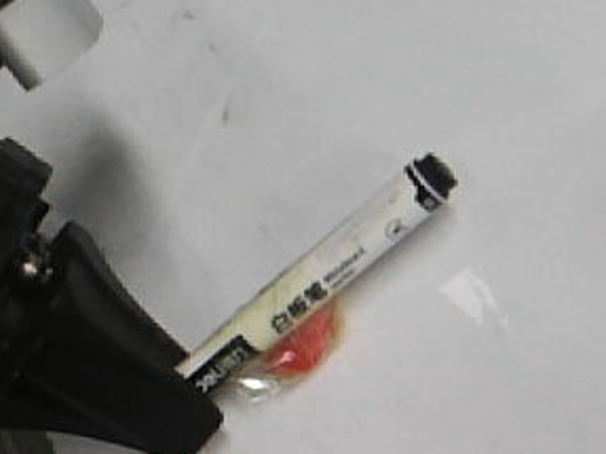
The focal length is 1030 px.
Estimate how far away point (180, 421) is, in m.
0.322
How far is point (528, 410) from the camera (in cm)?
28.3
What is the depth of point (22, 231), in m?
0.284
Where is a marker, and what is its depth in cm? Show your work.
Position in the image: (406, 201)
Edge pixels: (192, 383), (446, 167)
Span in the image = √((446 − 192)² + (383 − 167)²) = 333 px
Real span ≈ 10.3 cm
Distance from the camera = focal length × real span ÷ span in the image = 1030 × 10.3 ÷ 333 = 31.9 cm
